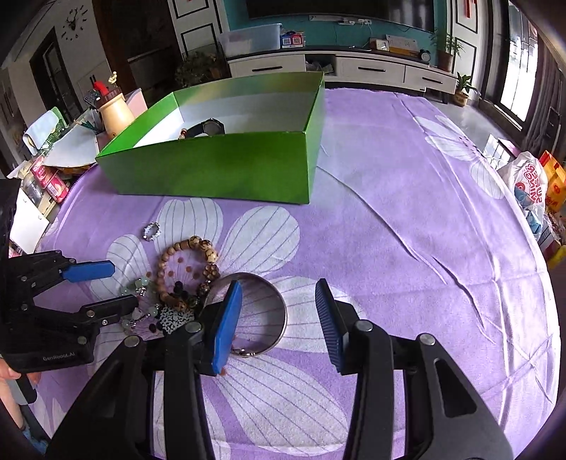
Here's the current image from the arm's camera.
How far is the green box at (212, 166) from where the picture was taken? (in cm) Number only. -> 17.9
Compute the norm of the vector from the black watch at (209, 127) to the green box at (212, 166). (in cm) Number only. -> 14.8
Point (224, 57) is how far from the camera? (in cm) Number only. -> 129.6
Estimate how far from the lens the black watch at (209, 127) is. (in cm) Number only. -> 28.4
